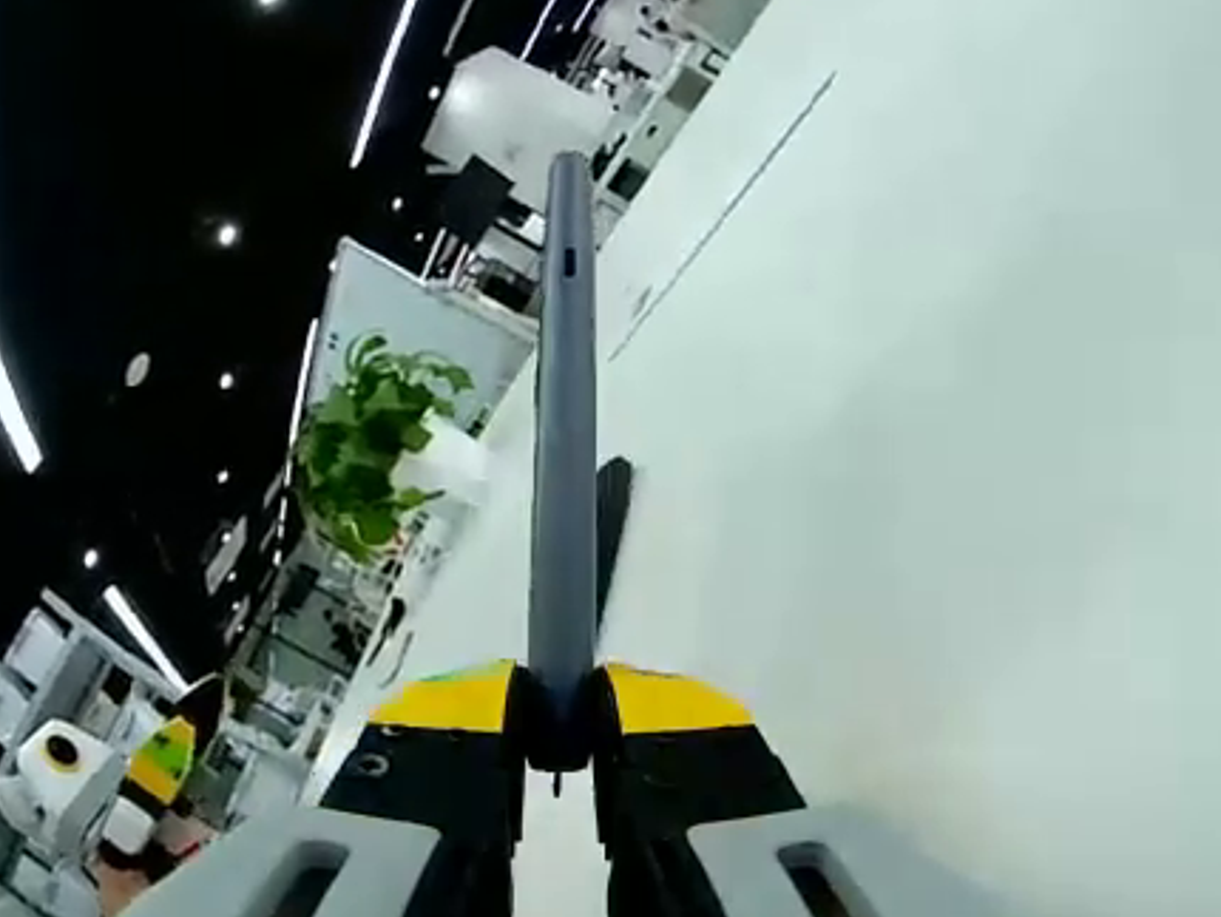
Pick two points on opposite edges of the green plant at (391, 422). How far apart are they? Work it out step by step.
Actual span ≈ 33.5 cm
Edges: (326, 534), (433, 353)
Span in the image = √((433 - 326)² + (534 - 353)²) = 210 px
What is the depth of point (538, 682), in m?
0.102
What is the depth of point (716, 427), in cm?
23.8
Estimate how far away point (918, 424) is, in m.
0.124
